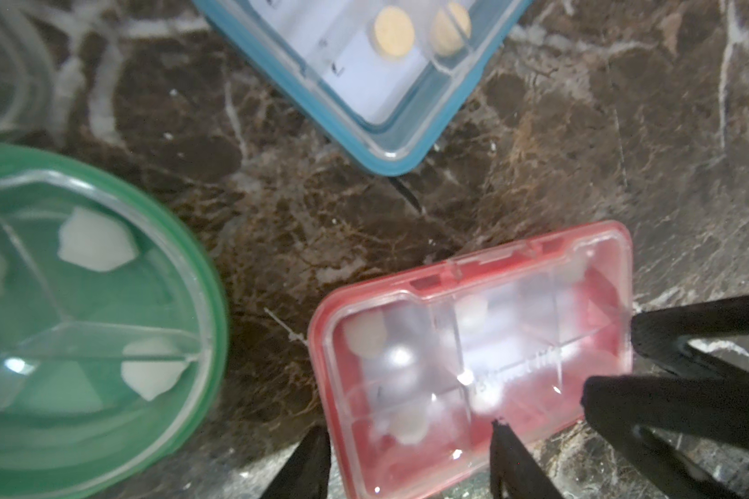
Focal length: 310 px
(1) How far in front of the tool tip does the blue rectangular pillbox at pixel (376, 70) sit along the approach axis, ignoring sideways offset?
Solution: 4.2 centimeters
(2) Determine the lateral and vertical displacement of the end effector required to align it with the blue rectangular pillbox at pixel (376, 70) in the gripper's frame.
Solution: Left 0.9 centimeters, then up 9.7 centimeters
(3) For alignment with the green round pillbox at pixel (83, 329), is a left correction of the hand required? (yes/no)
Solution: Yes
